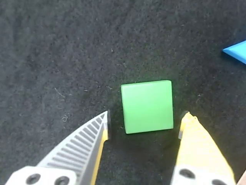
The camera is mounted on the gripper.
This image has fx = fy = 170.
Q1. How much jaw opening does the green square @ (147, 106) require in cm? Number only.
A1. 3.8

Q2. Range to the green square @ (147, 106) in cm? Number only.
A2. 13.0

